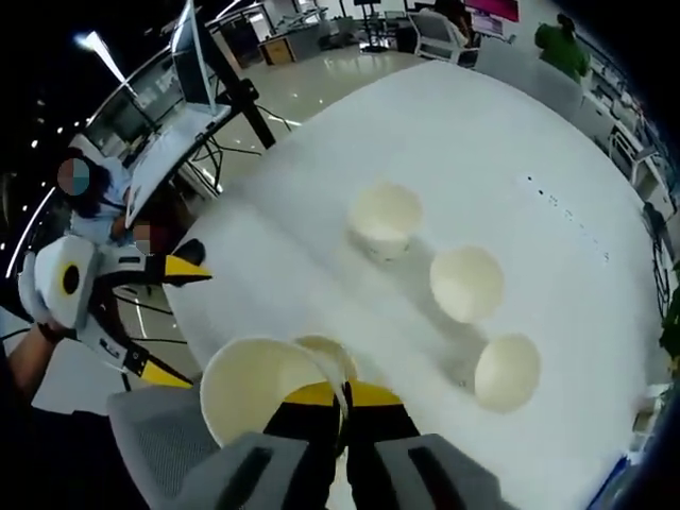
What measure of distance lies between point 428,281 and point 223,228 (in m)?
0.342

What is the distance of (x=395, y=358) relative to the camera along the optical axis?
0.228 meters

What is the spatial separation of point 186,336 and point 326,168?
14.57 inches

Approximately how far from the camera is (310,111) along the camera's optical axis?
166.6 cm

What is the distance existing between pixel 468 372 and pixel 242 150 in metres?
2.126

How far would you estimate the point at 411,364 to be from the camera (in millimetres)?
221

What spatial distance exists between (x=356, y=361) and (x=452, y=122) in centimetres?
48.1

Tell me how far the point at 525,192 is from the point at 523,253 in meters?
0.126

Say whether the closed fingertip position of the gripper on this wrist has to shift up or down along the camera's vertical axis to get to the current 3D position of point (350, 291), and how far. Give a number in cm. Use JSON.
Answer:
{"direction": "up", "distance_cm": 3.3}

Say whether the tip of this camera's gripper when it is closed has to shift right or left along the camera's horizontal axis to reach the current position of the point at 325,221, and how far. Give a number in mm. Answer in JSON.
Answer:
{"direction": "left", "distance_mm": 34}

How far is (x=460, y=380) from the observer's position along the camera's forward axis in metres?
0.202

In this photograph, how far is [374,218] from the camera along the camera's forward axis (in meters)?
0.207

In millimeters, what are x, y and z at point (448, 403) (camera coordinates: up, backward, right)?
(-144, -196, 119)

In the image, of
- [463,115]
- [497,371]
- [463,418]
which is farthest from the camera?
[463,115]

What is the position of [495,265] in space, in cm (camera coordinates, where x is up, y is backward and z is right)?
(0.7, -16.2, 13.5)

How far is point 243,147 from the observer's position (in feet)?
5.423

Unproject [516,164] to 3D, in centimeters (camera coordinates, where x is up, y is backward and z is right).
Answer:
(20.5, -28.4, 32.9)

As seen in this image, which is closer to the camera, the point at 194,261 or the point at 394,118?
the point at 194,261

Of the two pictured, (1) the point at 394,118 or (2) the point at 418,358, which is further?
(1) the point at 394,118

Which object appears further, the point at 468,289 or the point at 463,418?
the point at 463,418

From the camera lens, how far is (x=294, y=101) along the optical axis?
1835mm

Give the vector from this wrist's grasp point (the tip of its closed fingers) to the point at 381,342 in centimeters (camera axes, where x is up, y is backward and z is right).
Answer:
(-2.2, -10.9, 3.4)

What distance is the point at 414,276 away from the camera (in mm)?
256

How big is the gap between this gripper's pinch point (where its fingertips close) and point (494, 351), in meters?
0.112

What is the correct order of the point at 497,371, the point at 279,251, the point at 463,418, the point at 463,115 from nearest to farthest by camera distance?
the point at 497,371 → the point at 463,418 → the point at 279,251 → the point at 463,115

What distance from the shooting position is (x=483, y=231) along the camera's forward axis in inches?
10.08

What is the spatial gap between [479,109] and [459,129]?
14.6 centimetres
